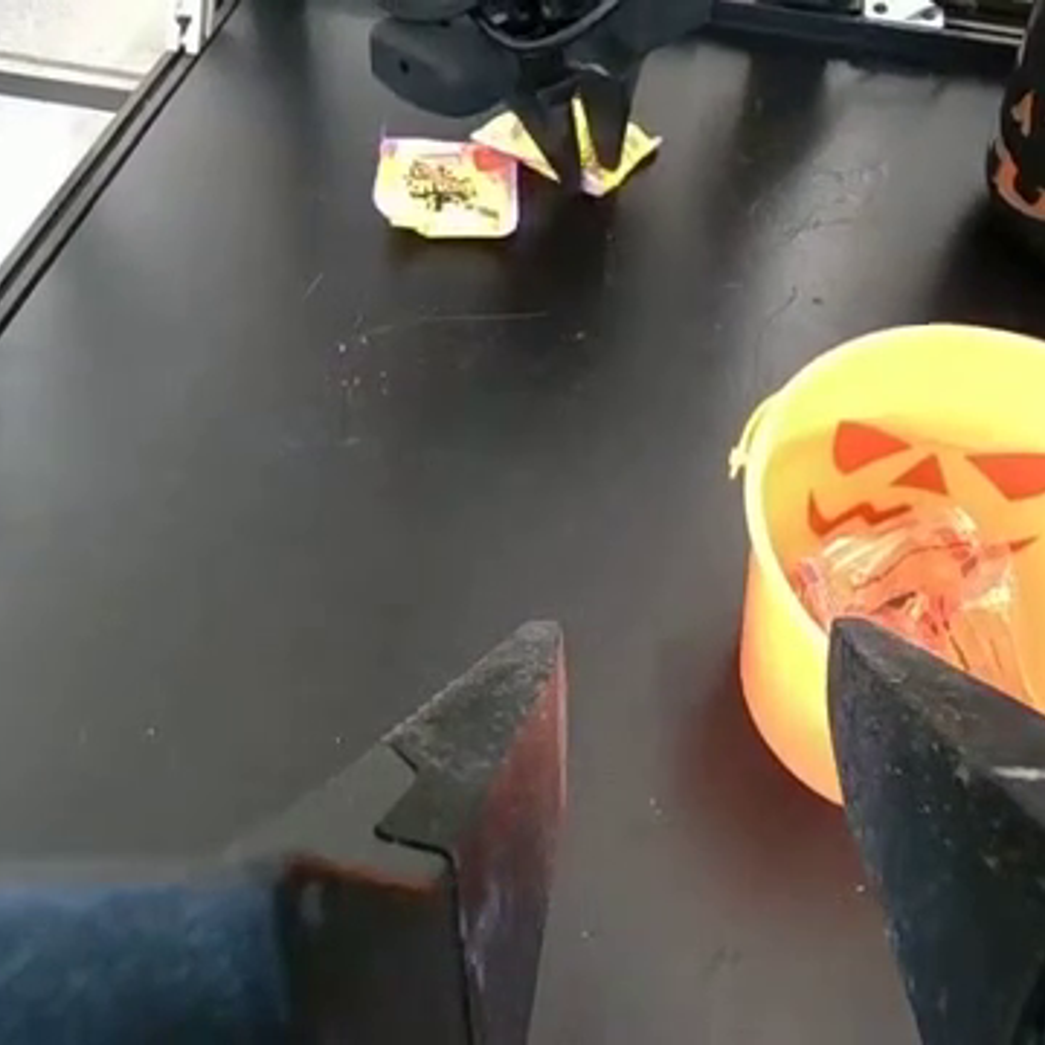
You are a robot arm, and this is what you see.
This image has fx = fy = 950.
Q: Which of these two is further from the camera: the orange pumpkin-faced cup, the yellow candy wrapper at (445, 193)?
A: the yellow candy wrapper
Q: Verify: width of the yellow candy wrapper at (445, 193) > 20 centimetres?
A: no
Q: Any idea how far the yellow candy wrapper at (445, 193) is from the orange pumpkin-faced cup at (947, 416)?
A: 28.8 centimetres
